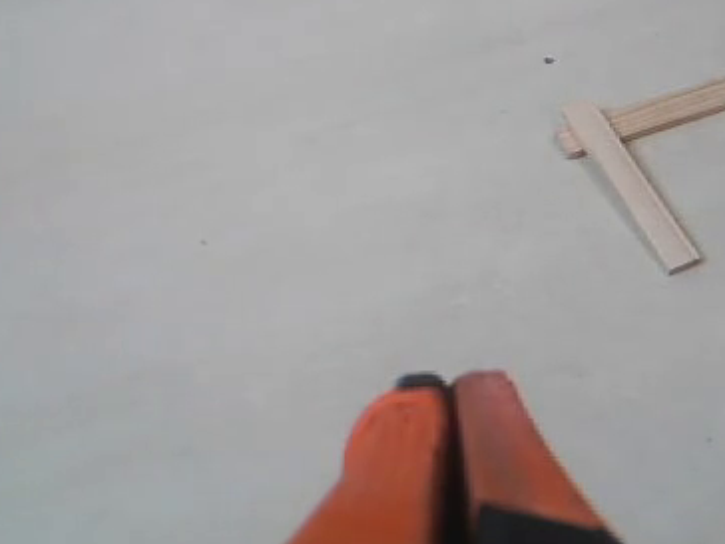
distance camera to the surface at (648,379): 446 mm
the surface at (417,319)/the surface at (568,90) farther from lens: The surface at (568,90)
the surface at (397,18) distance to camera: 589 mm
